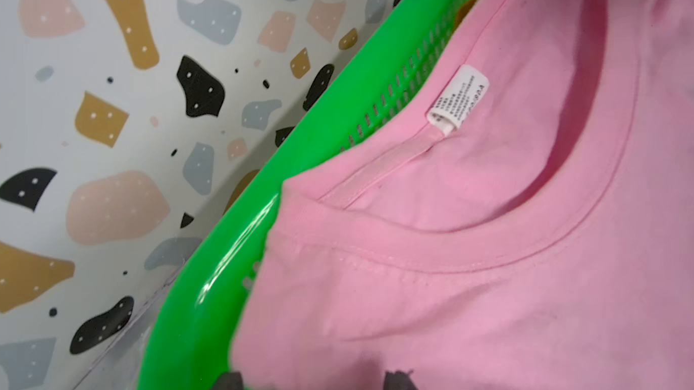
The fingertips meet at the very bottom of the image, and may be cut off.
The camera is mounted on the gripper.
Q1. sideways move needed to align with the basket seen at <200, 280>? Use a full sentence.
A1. The horizontal offset in the image from the tool tip to the basket seen at <200, 280> is 4.5 cm left.

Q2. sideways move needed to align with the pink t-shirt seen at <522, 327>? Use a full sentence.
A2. The horizontal offset in the image from the tool tip to the pink t-shirt seen at <522, 327> is 6.6 cm right.

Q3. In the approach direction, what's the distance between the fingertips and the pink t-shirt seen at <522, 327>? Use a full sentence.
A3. Along the gripper's pointing direction, the pink t-shirt seen at <522, 327> lies ahead of the fingertips by 1.8 cm.

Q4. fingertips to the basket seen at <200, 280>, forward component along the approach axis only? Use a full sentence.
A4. Along the tool axis, the basket seen at <200, 280> sits beyond the tool tip by 3.9 cm.

